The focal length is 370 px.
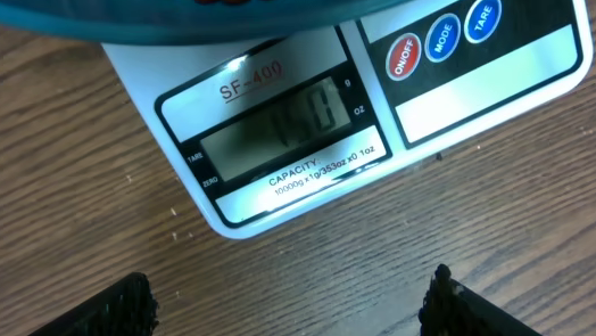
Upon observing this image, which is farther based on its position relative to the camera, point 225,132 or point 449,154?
point 449,154

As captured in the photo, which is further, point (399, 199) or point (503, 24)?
point (399, 199)

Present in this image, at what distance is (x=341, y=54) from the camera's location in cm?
12.4

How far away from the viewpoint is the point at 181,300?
0.543 ft

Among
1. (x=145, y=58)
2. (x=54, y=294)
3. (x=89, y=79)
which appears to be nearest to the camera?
(x=145, y=58)

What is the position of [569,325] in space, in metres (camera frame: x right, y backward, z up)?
(0.125, -0.169, -0.072)

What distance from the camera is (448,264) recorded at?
163 millimetres

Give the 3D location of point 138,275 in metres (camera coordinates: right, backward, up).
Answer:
(-0.039, -0.091, -0.026)

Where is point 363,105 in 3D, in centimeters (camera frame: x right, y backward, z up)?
(2.3, -13.0, 2.2)

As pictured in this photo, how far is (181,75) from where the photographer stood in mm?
123

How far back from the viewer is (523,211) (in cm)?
15.8

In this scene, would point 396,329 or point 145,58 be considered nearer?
point 145,58

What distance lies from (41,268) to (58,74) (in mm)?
85

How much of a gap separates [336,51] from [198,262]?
105mm

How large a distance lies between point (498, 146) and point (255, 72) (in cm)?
10.3

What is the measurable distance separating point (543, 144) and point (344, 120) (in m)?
0.087

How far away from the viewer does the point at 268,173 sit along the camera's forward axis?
137 millimetres

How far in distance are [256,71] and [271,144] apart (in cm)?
2.6

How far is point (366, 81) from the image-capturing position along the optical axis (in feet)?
0.420

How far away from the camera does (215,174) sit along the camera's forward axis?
0.136 m

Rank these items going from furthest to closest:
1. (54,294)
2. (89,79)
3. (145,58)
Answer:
(54,294), (89,79), (145,58)

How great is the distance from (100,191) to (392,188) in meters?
0.123

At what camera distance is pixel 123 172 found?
0.152m
